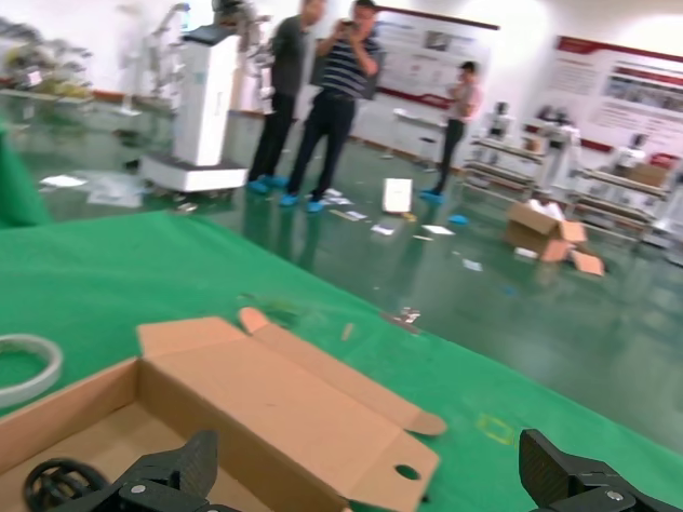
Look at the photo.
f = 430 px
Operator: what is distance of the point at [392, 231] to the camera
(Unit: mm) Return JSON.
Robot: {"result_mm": 3840}
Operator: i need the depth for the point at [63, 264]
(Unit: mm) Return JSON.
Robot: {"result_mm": 613}
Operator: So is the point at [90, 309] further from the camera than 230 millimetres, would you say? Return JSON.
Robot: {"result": true}
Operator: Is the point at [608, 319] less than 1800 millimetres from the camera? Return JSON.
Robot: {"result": false}
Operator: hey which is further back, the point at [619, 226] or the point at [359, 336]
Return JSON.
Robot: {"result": "point at [619, 226]"}
